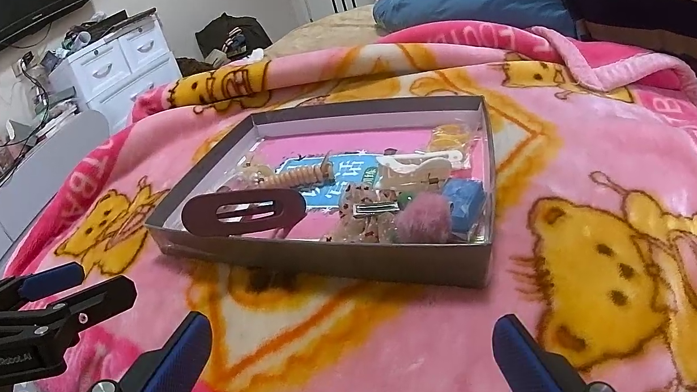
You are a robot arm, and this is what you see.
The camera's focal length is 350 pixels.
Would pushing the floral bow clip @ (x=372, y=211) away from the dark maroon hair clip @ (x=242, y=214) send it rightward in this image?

yes

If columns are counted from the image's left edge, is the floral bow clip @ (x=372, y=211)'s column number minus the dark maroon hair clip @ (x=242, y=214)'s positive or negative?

positive

